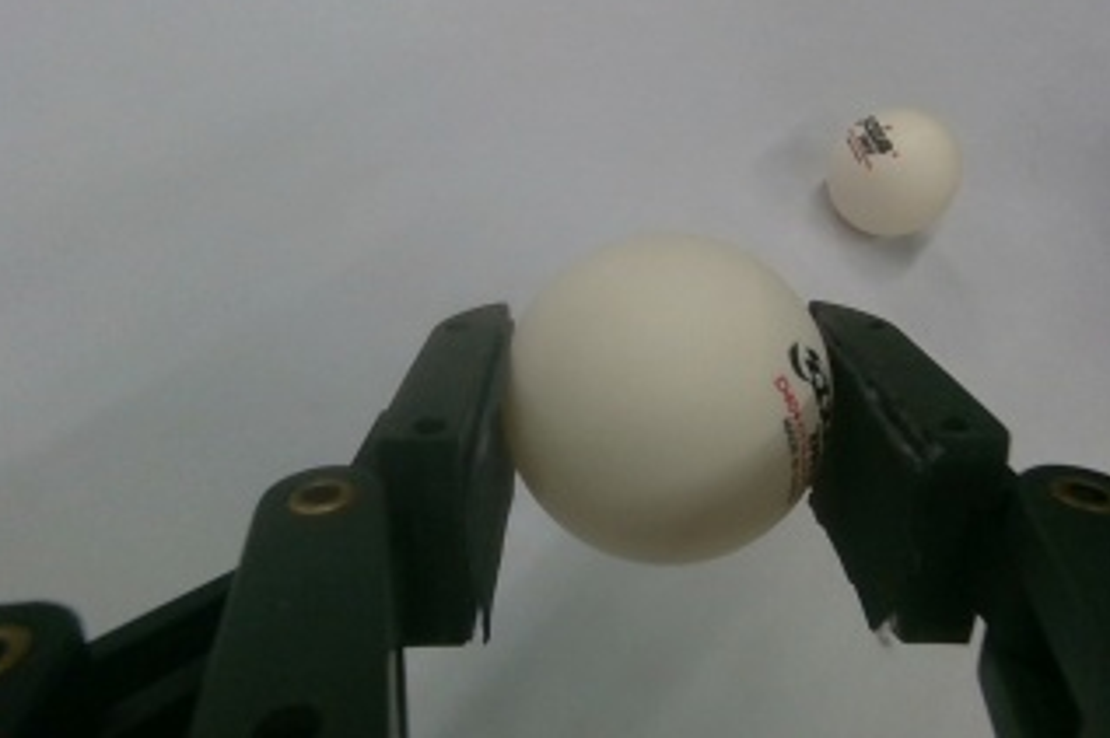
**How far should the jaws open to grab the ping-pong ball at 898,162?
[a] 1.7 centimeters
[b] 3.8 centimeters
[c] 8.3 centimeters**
b

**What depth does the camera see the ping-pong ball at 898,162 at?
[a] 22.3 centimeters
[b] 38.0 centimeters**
a

